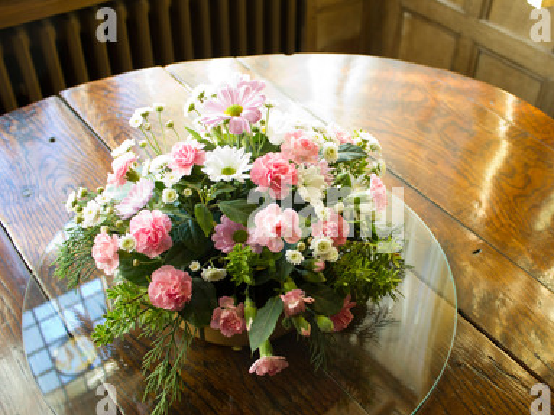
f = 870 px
Find the true width of the floral arrangement at pixel x=232, y=232. In mm, please.
385 mm
Measure the width of the white chrysanthemum at pixel x=227, y=164 from the image. In mm, please.
52 mm
